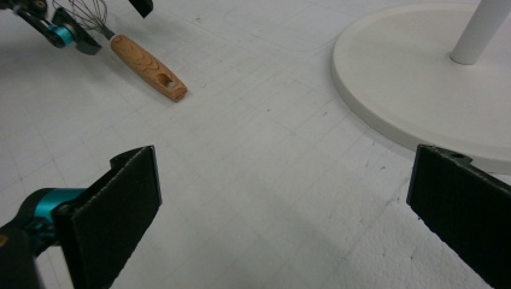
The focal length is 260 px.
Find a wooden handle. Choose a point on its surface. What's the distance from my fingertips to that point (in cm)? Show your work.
Where the fingertips would meet: at (275, 159), depth: about 11.2 cm
Wooden handle: at (139, 59), depth: about 24.5 cm
Forward = object depth - fingertip depth = 24.5 - 11.2 = 13.3 cm
Right of the fingertips: about -11.8 cm
Down from the fingertips: about -8.6 cm
Distance = sqrt(forward^2 + right^2 + down^2) = sqrt(13.3^2 + (-11.8)^2 + (-8.6)^2) = 19.8 cm
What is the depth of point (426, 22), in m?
0.25
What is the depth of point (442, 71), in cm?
20.4
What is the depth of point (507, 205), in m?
0.06
